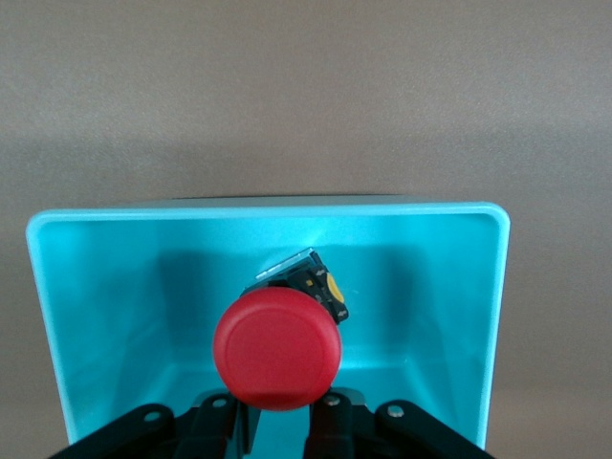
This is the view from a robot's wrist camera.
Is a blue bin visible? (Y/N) Y
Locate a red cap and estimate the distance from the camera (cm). (278, 349), 10.4 cm
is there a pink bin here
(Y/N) N
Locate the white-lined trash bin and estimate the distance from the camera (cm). no white-lined trash bin in this image
